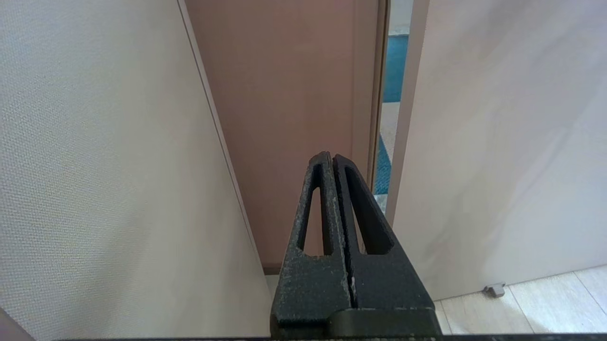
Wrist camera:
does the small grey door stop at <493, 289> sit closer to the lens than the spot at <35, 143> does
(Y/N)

N.

